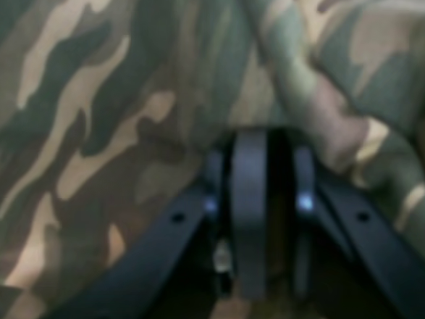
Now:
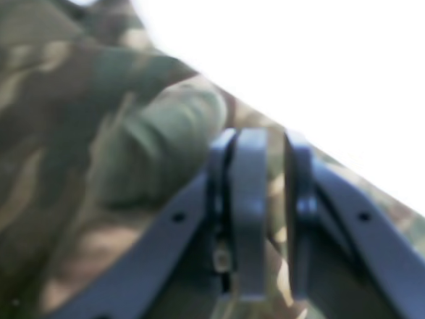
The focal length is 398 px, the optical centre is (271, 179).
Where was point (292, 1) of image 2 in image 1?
out of view
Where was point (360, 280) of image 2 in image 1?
on the gripper
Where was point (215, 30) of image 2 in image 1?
out of view
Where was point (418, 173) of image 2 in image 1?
out of view
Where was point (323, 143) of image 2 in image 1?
out of view
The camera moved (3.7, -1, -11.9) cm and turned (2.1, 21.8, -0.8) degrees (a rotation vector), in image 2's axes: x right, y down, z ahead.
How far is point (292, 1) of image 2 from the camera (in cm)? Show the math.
Match in image 1: out of view, so can't triangulate
Estimated depth ≈ 26.7 cm
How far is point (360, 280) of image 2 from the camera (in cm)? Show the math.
Match in image 1: it moves with the camera, so can't triangulate
Estimated depth ≈ 7.0 cm
